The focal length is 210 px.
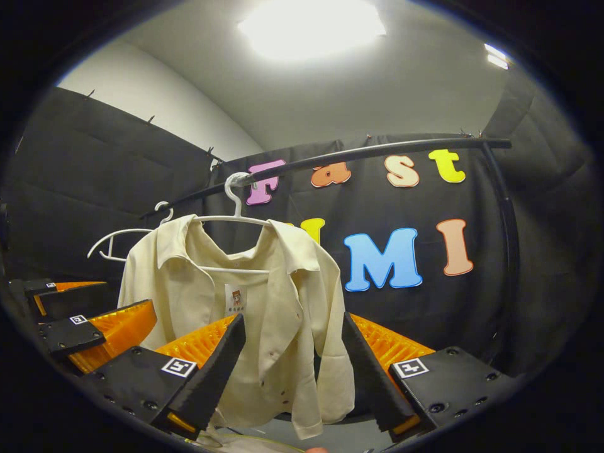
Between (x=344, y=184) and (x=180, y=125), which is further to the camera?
(x=180, y=125)

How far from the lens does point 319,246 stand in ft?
1.231

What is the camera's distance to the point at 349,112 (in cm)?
218.1

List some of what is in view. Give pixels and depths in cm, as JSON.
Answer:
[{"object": "cream collared cloth shirt", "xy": [282, 302], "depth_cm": 29.1}, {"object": "small white neck label", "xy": [235, 297], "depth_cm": 30.9}]

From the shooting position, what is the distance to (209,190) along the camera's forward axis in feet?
1.260

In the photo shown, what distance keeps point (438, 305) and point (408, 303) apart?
0.480 feet

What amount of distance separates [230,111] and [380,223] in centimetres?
266.1

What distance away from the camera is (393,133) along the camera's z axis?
1.082 meters

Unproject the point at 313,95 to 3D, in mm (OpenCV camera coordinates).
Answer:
(154, -1813, 1962)

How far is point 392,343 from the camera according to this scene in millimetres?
89

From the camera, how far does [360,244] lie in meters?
0.860

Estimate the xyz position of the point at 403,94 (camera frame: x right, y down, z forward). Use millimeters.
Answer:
(1229, -1809, 1674)

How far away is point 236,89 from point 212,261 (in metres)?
2.626

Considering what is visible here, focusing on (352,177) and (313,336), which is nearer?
(313,336)

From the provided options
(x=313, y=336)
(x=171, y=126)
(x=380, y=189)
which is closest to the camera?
(x=313, y=336)

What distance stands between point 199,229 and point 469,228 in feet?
3.329

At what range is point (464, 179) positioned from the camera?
30.56 inches

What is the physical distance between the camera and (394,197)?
0.896 meters
